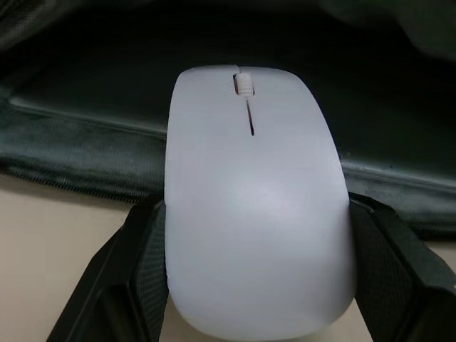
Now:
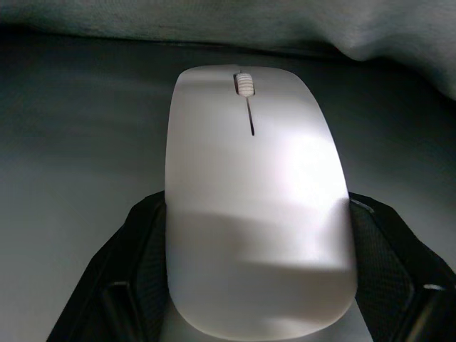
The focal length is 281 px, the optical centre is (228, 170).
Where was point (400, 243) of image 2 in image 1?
on the gripper
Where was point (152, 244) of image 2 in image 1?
on the gripper
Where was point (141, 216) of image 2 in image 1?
on the gripper
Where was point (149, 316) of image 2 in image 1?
on the gripper
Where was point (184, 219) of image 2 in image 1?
moved
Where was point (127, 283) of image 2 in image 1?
on the gripper
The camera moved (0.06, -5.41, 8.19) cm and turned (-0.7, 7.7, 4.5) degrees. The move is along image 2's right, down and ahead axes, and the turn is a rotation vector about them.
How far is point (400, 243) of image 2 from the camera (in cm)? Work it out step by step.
Same point in image 1: it moves with the camera, so can't triangulate
Depth by eye ≈ 6.5 cm
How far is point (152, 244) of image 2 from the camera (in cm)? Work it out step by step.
Same point in image 1: it moves with the camera, so can't triangulate
Depth by eye ≈ 7.0 cm
